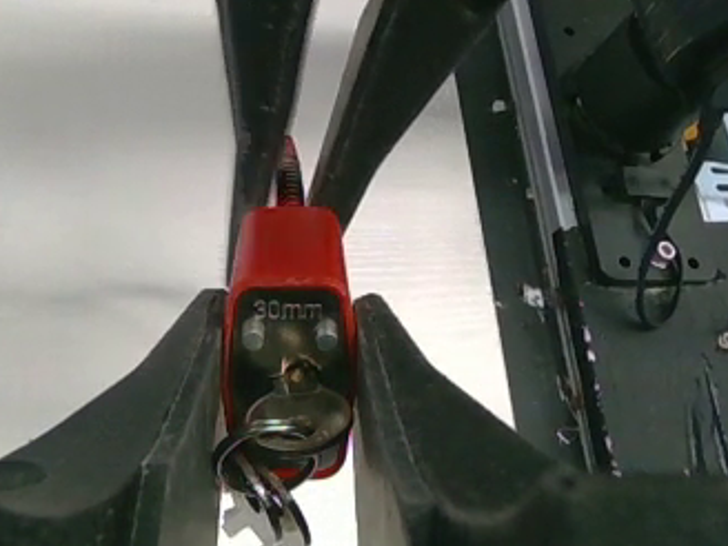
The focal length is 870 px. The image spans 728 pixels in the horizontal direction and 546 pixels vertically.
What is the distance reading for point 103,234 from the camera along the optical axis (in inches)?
14.82

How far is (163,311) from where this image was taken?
14.65 inches

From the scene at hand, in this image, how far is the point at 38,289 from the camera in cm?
35.9

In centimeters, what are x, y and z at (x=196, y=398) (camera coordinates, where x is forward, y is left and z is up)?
(9.8, 1.9, -1.4)

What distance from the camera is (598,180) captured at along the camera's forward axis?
455 millimetres

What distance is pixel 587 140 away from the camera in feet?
1.52

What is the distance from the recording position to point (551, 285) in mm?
453

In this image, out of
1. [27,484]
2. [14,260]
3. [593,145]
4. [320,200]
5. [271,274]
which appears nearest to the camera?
[27,484]

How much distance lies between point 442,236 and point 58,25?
215 mm

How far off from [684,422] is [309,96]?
0.24 metres

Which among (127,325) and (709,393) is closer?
(127,325)

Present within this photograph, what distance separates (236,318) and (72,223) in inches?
10.93

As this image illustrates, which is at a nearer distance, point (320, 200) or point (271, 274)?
point (271, 274)

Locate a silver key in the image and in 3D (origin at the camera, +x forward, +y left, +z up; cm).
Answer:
(305, 418), at (12.2, 0.8, -2.0)

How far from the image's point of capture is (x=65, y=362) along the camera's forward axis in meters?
0.35

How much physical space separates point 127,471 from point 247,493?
50 millimetres

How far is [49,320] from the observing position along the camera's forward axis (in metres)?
0.36

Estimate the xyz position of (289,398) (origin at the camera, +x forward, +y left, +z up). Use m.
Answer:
(0.122, 0.011, -0.017)
